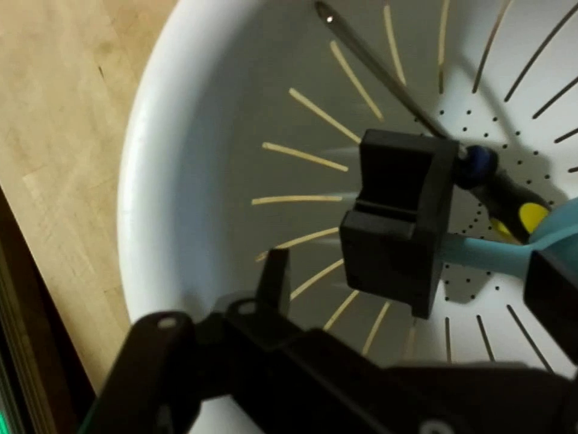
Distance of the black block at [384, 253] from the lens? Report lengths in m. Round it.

0.20

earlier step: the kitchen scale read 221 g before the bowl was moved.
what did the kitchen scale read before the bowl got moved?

the scale read 221 g.

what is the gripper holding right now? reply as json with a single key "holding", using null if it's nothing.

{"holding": null}

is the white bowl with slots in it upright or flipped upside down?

it's upright, with its open side facing up.

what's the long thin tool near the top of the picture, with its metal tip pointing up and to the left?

a screwdriver

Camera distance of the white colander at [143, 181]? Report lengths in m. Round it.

0.16

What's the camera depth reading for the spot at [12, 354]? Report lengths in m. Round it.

0.45

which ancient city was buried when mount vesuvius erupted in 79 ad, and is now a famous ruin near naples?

that was pompeii.

